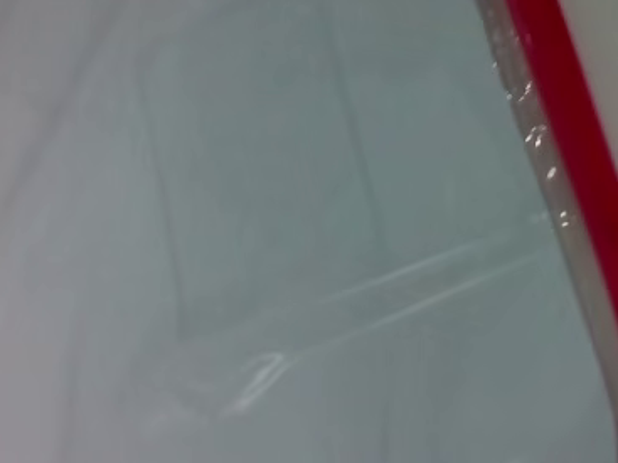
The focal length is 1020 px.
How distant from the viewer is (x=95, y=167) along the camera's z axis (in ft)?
0.99

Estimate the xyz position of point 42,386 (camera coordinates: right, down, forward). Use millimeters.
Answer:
(-73, 43, 290)

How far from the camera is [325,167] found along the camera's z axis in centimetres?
26.1

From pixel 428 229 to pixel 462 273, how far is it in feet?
0.05

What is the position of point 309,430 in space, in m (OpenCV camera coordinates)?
(0.000, 0.047, 0.245)

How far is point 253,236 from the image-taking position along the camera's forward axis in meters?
0.27

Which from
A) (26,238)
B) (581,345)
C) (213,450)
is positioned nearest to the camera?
(581,345)

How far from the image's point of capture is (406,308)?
9.43 inches

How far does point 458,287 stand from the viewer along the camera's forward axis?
23.4 centimetres

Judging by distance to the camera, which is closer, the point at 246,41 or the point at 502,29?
the point at 502,29

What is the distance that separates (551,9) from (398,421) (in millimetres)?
103

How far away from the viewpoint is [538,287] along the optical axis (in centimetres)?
22.5

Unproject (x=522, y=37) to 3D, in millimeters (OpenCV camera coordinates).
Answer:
(51, -46, 242)

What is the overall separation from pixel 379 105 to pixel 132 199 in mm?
78

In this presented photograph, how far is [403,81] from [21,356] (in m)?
0.13

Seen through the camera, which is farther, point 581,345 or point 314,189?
point 314,189

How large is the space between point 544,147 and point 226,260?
0.09 m

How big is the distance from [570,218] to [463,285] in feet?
0.09

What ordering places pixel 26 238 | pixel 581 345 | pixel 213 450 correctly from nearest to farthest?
pixel 581 345, pixel 213 450, pixel 26 238

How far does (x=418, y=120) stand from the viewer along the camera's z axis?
25.1cm

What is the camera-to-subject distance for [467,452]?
0.22 metres

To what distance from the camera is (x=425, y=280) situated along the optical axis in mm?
239

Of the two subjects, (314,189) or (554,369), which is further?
(314,189)
